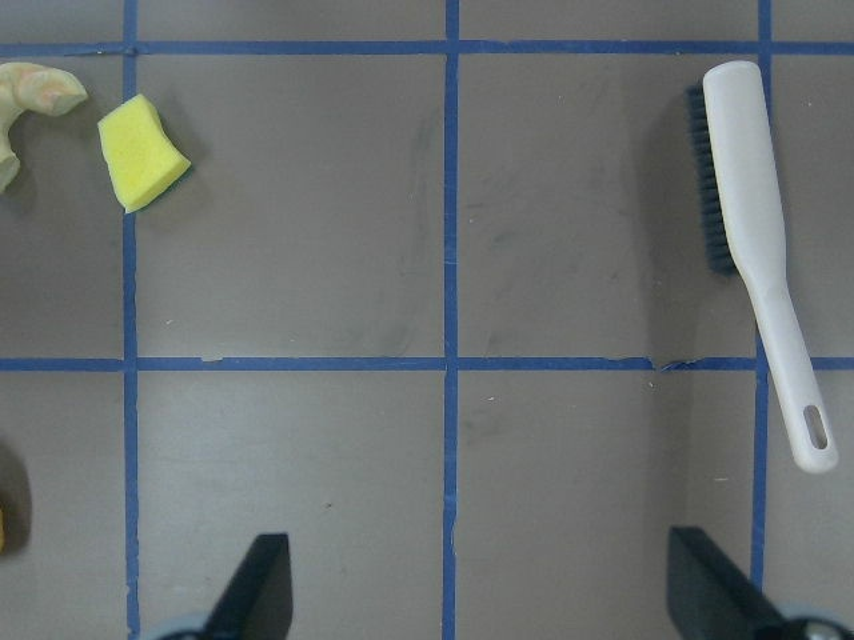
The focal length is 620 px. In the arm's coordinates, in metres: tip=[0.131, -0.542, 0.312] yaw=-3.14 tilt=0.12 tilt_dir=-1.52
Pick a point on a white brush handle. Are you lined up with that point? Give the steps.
White brush handle: pixel (739, 132)
Going straight down, the gripper lands at: (450, 408)
Error right in the picture ≈ 0.195 m
Error up in the picture ≈ 0.190 m
Picture right, in the arm's axes = (cos(yaw), sin(yaw)) = (cos(-3.14), sin(-3.14)) = (-1.000, -0.002)
Picture up, in the arm's axes = (-sin(yaw), cos(yaw)) = (0.002, -1.000)
Move = error right * picture right + error up * picture up = 0.195 * (-1.000, -0.002) + 0.190 * (0.002, -1.000) = (-0.195, -0.190) m
New position = tip + move = (0.131, -0.542) + (-0.195, -0.190) = (-0.064, -0.732) m
Distance to move = sqrt((-0.195)^2 + (-0.190)^2) = 0.272 m
Lined up (within 0.02 m)? 0.272 >= 0.02, so no
